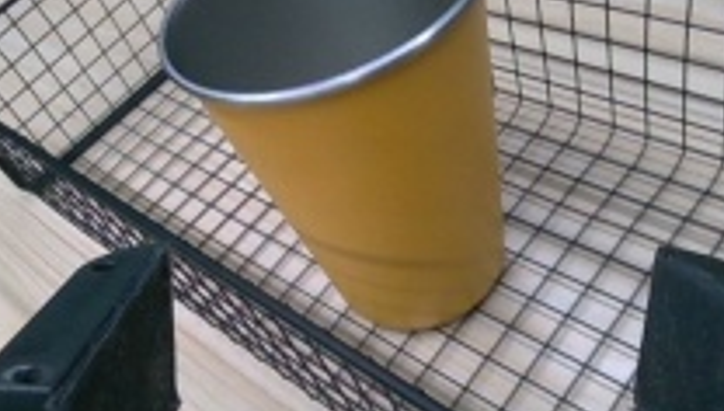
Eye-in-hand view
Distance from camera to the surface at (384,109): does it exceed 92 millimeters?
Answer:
Yes.
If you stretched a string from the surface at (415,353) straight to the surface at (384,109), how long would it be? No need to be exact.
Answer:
My estimate is 105 millimeters.
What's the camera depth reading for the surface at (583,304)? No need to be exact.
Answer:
The camera is 240 millimeters from the surface at (583,304).
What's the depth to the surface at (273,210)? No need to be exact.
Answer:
I'd estimate 309 millimeters.
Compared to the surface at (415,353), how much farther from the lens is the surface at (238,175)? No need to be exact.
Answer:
Roughly 82 millimeters.
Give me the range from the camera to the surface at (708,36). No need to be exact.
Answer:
Approximately 308 millimeters.
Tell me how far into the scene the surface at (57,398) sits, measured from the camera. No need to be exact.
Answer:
The surface at (57,398) sits about 60 millimeters away.
